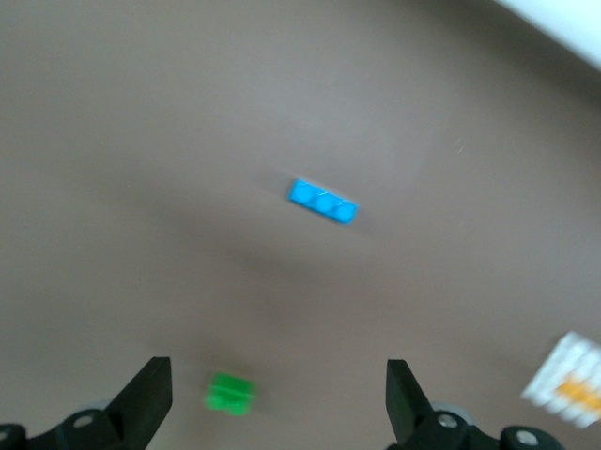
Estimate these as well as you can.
- Checking alignment with the block at pixel [305, 194]: does the arm go left or right?
= right
- Determine the axial distance between the fingertips and the block at pixel [305, 194]. Use meters. Round it.
= 0.36
